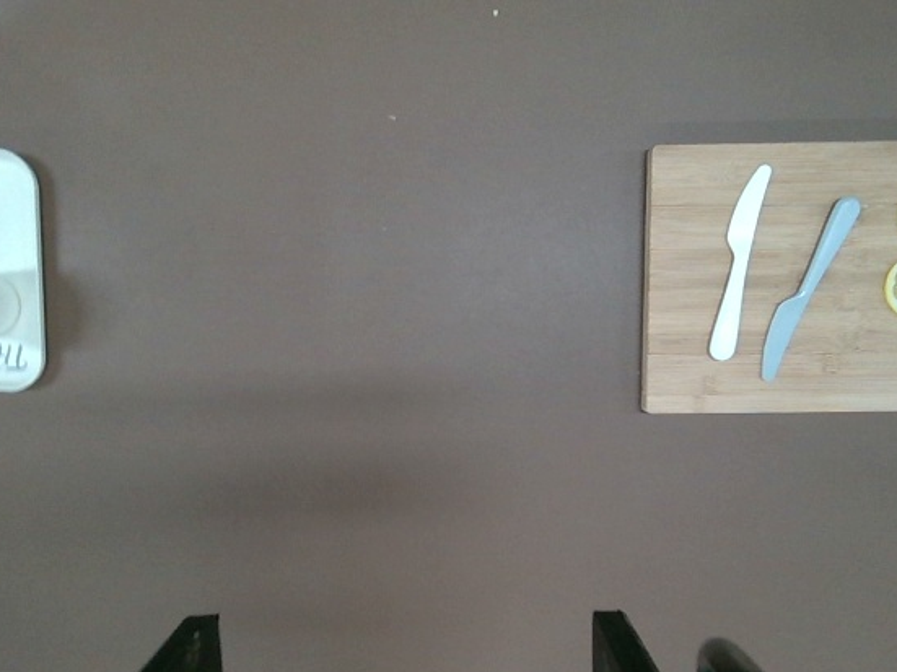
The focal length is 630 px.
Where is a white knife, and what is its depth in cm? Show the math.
Position in the image: (746, 212)
Opposite edges: (717, 360), (755, 172)
Span in the image = √((755 − 717)² + (360 − 172)²) = 192 px
Real span ≈ 16.8 cm
Distance from the camera = focal length × real span / span in the image = 630 × 16.8 / 192 = 55.1 cm
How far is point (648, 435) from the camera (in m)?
0.597
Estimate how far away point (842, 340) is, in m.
0.569
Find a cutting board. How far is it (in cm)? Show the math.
Position in the image: (855, 357)
Opposite edges: (803, 144), (803, 410)
Span in the image = 410 − 144 = 266 px
Real span ≈ 23.8 cm
Distance from the camera = focal length × real span / span in the image = 630 × 23.8 / 266 = 56.4 cm
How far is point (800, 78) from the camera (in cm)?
55.2
